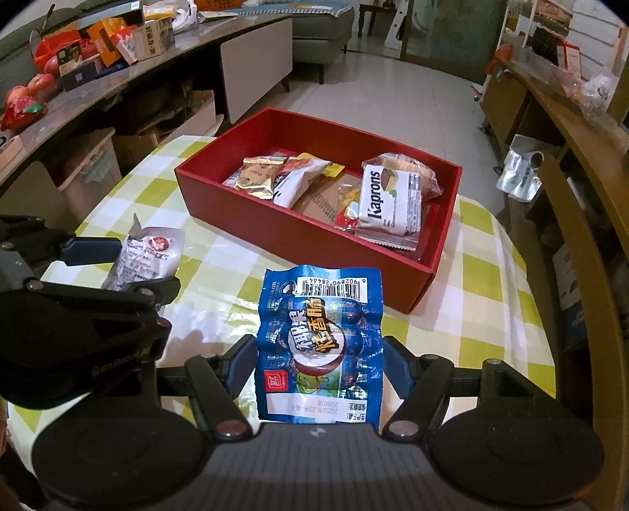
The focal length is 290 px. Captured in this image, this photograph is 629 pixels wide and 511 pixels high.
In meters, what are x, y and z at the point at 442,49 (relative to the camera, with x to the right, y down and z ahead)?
(0.971, -1.746, 1.635)

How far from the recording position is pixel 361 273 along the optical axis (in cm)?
15.6

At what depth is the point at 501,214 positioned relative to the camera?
0.78 metres

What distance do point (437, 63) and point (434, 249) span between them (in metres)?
2.35

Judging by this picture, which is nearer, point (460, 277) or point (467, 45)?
point (460, 277)

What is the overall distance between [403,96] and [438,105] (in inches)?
7.55

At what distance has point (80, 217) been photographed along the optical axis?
1.306ft

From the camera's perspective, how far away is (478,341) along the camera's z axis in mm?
256

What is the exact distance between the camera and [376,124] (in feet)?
3.40

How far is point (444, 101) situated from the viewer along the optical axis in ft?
4.23

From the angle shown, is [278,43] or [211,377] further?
[278,43]

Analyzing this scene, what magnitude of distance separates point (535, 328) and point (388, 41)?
2.78 meters

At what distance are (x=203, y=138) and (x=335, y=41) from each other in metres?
1.15

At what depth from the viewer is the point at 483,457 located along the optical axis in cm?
4.2

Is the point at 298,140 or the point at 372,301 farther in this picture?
the point at 298,140

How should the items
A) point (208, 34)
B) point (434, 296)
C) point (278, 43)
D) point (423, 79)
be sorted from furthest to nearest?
point (423, 79), point (278, 43), point (208, 34), point (434, 296)

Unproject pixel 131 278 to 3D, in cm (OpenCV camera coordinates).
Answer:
(-12.3, 0.4, 16.5)

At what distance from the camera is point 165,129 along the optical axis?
0.63 m

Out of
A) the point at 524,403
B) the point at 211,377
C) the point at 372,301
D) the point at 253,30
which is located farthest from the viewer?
the point at 253,30

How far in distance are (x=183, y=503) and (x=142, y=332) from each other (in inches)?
3.42

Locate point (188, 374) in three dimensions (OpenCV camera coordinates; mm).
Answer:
(-40, 31, 80)

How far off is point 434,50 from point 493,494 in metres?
2.57

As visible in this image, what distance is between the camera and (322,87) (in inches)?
49.11
